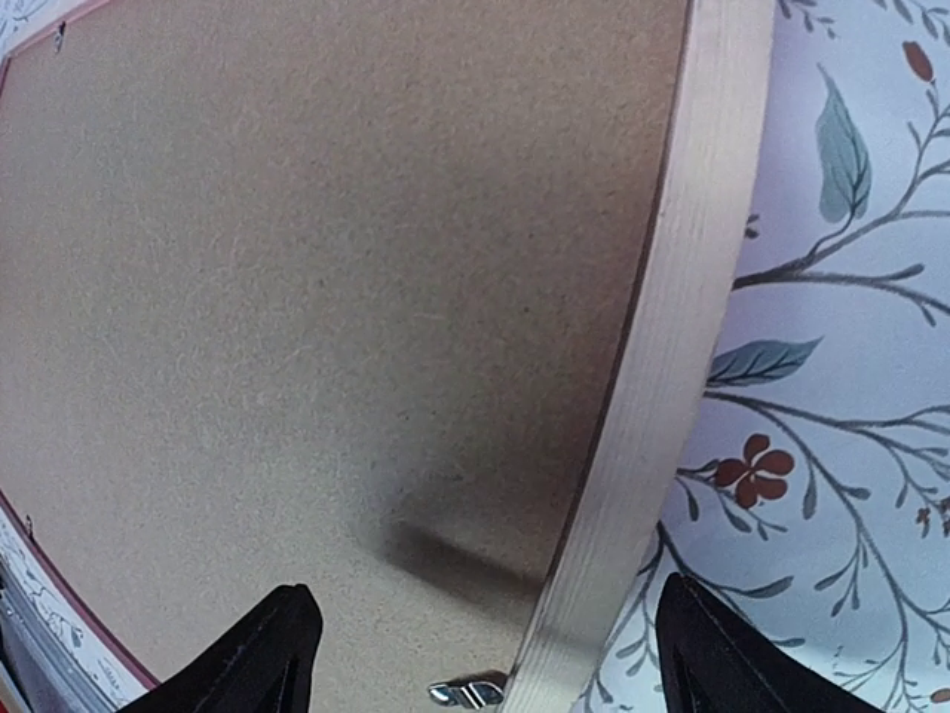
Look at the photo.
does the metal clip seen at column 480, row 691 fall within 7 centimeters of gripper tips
Yes
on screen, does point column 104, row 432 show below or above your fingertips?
Above
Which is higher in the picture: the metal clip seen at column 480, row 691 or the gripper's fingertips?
The gripper's fingertips
